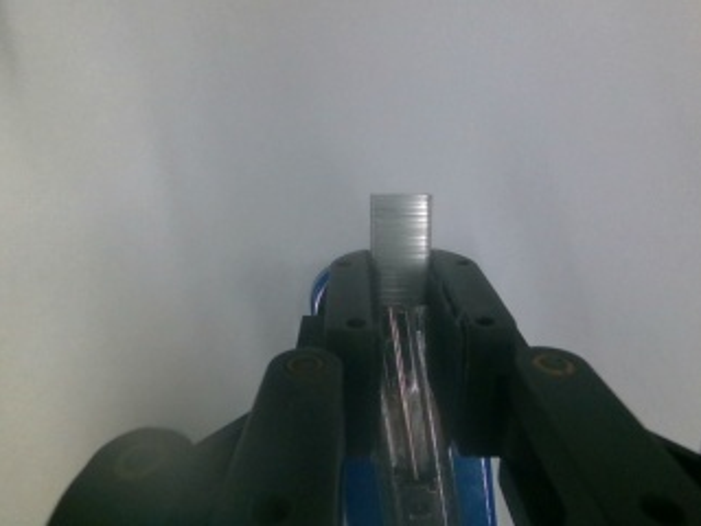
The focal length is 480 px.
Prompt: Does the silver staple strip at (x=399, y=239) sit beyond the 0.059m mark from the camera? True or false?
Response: True

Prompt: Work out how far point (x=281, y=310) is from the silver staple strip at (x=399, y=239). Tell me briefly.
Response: Approximately 0.089m.

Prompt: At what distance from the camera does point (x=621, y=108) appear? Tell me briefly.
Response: It's roughly 0.170m from the lens.

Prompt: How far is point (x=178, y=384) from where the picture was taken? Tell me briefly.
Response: Its depth is about 0.178m.

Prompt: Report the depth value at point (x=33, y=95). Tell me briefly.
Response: I'd estimate 0.189m.

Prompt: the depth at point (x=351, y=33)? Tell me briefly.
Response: It's roughly 0.180m from the lens.

